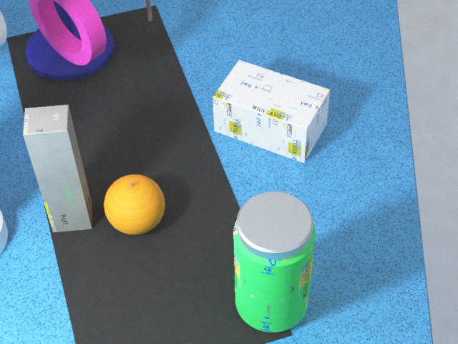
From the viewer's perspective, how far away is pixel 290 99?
1051mm

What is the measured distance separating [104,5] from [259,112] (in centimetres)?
37.5

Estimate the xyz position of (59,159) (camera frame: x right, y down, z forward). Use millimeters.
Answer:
(-183, -13, 907)

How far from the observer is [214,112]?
1.079 metres

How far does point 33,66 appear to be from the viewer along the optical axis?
1.175 m

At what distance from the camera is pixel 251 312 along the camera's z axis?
35.07 inches

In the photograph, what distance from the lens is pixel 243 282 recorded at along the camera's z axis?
859 millimetres

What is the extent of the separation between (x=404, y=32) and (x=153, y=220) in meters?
1.560

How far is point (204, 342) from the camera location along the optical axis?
909 mm

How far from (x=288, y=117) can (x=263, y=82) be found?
0.067 meters

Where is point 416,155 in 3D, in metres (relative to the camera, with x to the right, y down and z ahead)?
(0.458, -0.039, 2.060)

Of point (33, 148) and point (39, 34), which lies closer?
point (33, 148)

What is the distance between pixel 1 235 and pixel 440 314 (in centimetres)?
109.6

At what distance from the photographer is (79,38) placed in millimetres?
1207

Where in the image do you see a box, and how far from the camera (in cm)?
(270, 110), 103.9 cm

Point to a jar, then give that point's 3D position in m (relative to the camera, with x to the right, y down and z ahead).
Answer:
[273,261], at (0.043, 0.086, 0.809)

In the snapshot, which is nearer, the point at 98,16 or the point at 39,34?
the point at 98,16

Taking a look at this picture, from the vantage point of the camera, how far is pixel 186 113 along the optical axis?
3.698 ft

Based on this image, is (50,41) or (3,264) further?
(50,41)
